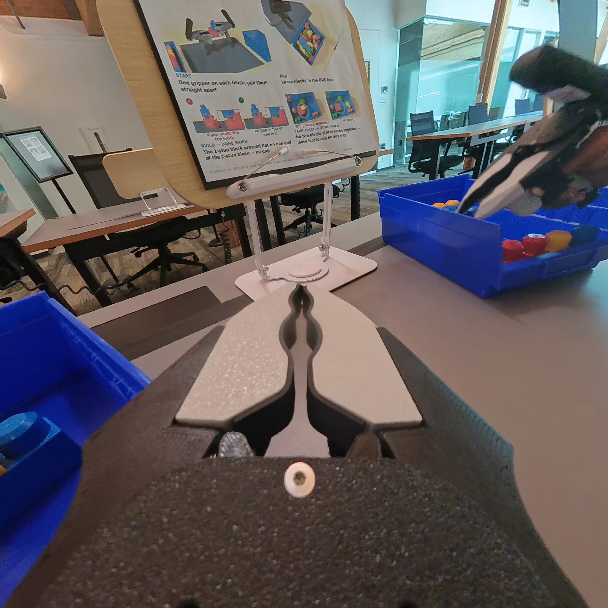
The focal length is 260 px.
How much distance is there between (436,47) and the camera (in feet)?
16.029

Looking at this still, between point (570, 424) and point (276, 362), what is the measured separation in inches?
10.01

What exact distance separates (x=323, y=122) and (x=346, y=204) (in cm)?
370.6

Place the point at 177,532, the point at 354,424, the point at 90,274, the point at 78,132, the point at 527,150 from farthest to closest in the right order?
the point at 78,132, the point at 90,274, the point at 527,150, the point at 354,424, the point at 177,532

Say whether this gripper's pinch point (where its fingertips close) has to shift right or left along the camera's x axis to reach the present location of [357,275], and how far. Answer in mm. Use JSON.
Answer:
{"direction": "right", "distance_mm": 91}

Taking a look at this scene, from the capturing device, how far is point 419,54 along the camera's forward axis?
4866 mm

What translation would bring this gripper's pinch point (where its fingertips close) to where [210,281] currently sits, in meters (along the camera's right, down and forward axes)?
(-0.179, -0.034, 0.348)

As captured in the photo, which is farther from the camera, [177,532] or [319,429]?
[319,429]

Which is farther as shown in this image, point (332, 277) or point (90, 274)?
point (90, 274)

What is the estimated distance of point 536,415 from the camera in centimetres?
20.5

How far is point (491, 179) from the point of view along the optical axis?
346mm

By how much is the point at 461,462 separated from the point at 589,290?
432 millimetres

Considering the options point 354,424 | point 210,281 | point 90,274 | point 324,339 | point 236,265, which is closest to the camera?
point 354,424

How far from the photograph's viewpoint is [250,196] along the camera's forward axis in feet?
1.110

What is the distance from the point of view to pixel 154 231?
145.7 cm

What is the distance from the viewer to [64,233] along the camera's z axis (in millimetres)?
1235

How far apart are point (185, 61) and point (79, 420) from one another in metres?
0.398

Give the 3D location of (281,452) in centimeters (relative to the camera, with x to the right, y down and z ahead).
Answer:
(-1.8, 12.0, 20.6)

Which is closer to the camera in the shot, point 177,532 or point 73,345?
point 177,532

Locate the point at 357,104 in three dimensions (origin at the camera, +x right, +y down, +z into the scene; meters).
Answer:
(0.082, -0.307, 0.392)

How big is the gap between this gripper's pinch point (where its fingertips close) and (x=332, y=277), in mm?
299

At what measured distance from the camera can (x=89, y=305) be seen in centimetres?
205.3

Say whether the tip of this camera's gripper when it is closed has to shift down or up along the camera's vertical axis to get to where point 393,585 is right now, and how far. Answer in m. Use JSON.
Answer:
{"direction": "down", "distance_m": 0.051}

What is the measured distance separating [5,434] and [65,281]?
3.294 metres

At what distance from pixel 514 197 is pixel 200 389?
1.294 ft

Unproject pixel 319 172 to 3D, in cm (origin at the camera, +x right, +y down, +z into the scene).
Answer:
(2.2, -18.3, 35.5)

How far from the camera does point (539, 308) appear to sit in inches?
12.20
